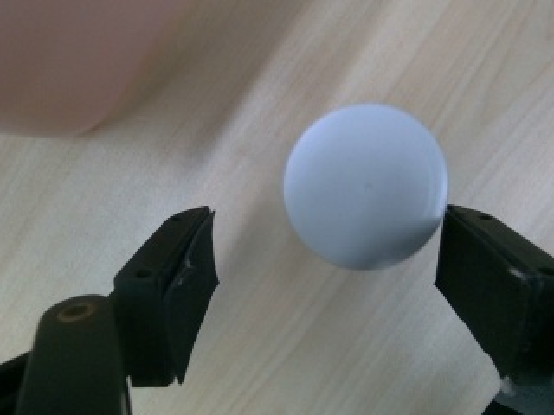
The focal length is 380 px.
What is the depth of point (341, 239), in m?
0.090
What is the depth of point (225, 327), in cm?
14.7
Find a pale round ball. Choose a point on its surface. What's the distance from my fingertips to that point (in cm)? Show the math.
Where the fingertips would meet: at (323, 232), depth ≈ 11.4 cm
Pale round ball: at (366, 197), depth ≈ 9.0 cm
Forward = object depth - fingertip depth = 9.0 - 11.4 = -2.4 cm
Right of the fingertips ≈ 0.8 cm
Down from the fingertips ≈ -1.0 cm
Total distance = sqrt(forward^2 + right^2 + down^2) = sqrt((-2.4)^2 + 0.8^2 + (-1.0)^2) = 2.7 cm
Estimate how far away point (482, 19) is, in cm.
14.0
